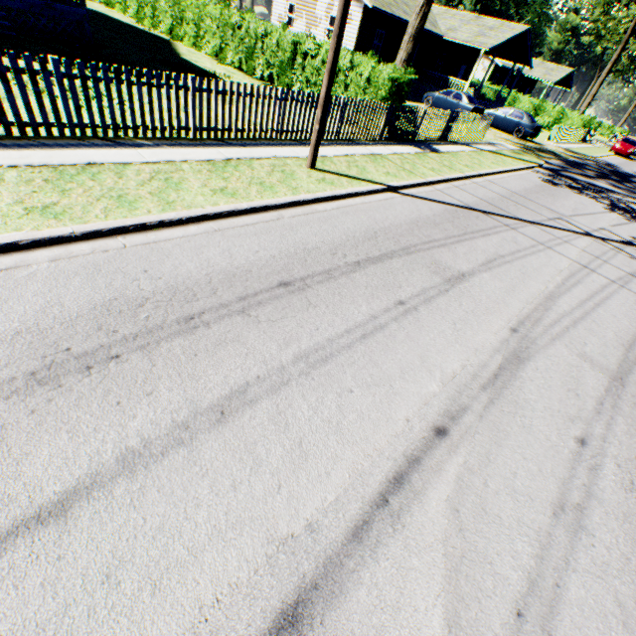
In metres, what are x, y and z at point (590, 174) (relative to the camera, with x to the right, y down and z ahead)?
(16.50, -8.69, 19.23)

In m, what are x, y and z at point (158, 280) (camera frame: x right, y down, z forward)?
(-2.00, -0.47, 3.98)

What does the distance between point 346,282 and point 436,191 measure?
6.45 meters

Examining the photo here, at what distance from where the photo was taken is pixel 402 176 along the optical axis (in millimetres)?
9406

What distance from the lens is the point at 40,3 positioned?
11570 mm

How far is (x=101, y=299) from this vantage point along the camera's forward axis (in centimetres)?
355

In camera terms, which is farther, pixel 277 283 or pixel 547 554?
pixel 277 283

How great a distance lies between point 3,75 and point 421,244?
780 cm

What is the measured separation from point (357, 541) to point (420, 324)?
291 cm

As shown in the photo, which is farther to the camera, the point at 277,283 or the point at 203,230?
the point at 203,230

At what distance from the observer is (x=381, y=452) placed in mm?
2971

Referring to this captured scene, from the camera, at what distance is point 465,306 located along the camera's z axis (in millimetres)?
5168

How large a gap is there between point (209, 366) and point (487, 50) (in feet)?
113

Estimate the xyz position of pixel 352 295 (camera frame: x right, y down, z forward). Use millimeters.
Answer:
(505, -329, 4680)

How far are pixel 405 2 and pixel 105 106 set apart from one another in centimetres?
3149

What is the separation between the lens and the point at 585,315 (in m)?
5.92

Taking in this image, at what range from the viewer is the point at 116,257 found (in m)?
4.12

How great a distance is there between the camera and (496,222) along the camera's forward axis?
866 cm

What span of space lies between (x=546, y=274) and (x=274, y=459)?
23.1 ft

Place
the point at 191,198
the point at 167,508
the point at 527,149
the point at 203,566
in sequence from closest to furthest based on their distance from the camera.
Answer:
the point at 203,566, the point at 167,508, the point at 191,198, the point at 527,149

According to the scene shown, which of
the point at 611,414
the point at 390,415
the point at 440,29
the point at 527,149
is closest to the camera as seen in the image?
the point at 390,415

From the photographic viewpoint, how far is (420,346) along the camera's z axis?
13.8ft
